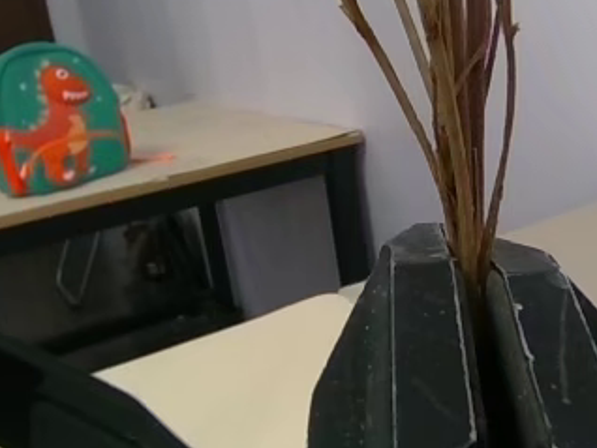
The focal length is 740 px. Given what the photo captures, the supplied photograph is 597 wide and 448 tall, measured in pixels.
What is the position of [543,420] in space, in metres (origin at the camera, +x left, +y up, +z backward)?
(-0.020, -0.016, -0.060)

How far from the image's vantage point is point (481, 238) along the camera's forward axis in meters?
0.082

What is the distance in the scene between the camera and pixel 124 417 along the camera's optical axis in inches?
6.09

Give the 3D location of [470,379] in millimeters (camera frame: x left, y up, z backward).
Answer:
(-15, -14, -64)

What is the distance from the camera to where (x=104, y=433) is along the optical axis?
0.154m

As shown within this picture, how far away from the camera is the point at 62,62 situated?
45.38 inches

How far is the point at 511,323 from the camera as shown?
0.230 ft

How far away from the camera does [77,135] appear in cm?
114.4

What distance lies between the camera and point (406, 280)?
0.076m

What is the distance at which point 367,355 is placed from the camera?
0.226 ft

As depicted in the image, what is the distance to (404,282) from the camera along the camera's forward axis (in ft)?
0.247
